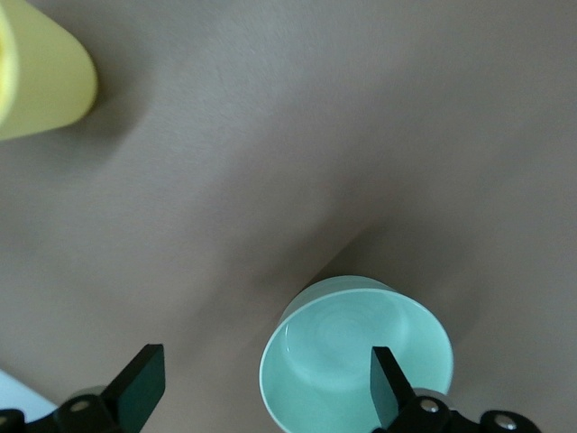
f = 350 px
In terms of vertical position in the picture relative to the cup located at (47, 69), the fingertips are further down.
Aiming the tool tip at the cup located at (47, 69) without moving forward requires 9 cm left and 13 cm up.
